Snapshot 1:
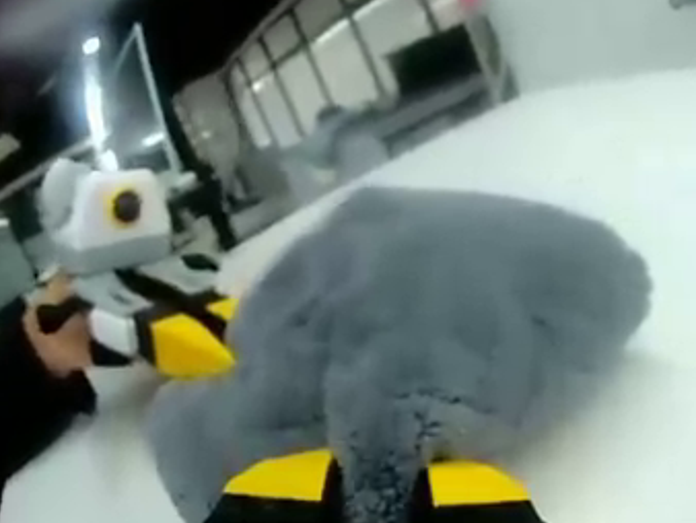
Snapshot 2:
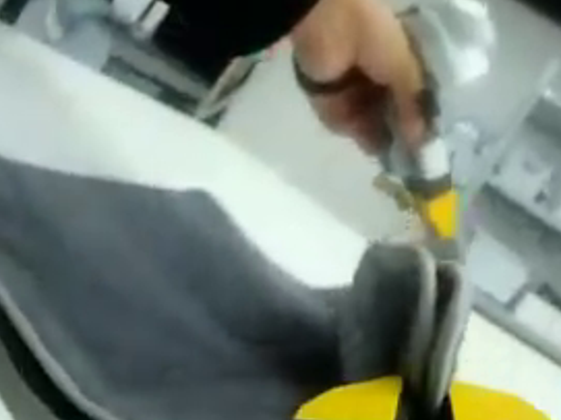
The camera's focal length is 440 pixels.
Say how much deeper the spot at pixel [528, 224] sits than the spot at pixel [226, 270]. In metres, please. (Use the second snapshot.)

About 2.07 meters

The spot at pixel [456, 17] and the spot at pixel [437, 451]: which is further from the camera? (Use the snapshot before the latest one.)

The spot at pixel [456, 17]

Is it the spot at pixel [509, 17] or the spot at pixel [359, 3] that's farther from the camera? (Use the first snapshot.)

The spot at pixel [359, 3]

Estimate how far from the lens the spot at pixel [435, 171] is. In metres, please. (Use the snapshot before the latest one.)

About 0.60 meters

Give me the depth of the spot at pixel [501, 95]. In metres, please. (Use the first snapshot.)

About 2.45 meters

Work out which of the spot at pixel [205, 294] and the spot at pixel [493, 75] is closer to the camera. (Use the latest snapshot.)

The spot at pixel [205, 294]

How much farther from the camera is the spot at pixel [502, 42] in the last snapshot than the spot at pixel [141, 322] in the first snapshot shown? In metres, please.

2.31 meters

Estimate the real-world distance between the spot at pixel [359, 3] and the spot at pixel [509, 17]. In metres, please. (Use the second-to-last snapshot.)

About 2.08 meters

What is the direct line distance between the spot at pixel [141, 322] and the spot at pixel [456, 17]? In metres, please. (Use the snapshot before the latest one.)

About 3.73 meters

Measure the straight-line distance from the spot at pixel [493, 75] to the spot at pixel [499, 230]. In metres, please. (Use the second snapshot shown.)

About 1.04 meters

